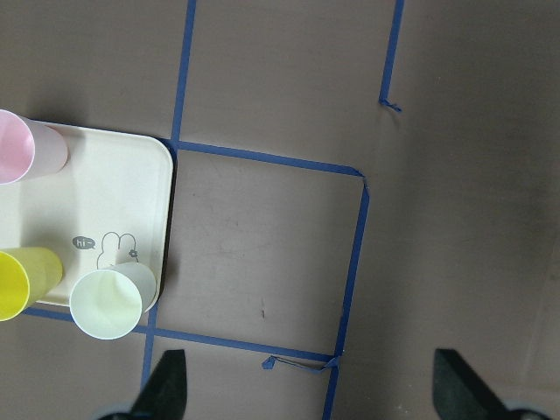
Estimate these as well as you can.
If the gripper moves 70 cm in the direction it points, is it still short of the cup at [30, 270], or not? Answer yes or no.
No.
In this wrist-cam shot, is the cup at [30, 270] right of the fingers? Answer yes or no.
No.
